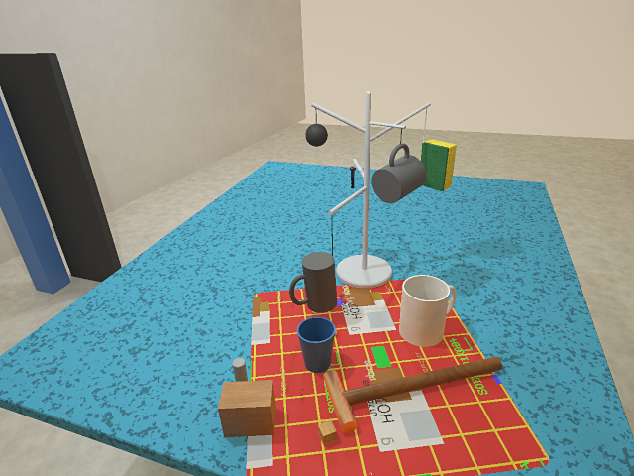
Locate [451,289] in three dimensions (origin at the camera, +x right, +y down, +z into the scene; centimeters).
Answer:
(26.9, 10.2, 83.5)

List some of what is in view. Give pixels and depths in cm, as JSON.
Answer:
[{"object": "mug", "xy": [398, 177], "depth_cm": 81.9}, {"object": "cup", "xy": [319, 350], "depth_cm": 73.3}, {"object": "cube", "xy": [327, 432], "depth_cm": 63.5}]

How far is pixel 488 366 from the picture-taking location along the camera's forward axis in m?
0.742

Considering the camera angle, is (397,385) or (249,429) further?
(397,385)

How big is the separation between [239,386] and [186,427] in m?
0.115

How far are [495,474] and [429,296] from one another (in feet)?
1.132

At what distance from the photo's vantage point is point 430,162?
964 mm

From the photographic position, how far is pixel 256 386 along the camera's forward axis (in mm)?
662

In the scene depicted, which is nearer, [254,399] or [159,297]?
[254,399]

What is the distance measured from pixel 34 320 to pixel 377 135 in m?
1.971

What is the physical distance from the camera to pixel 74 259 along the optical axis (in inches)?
89.28

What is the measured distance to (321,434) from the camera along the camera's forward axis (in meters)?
0.639

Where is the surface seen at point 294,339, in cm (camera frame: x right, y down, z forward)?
(-4.6, 20.8, 85.0)

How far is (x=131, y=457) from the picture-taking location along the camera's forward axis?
4.491 ft

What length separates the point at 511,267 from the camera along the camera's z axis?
105.8 centimetres

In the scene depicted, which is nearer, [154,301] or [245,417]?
[245,417]

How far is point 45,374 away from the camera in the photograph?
31.09 inches

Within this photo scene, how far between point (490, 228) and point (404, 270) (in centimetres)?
36.5
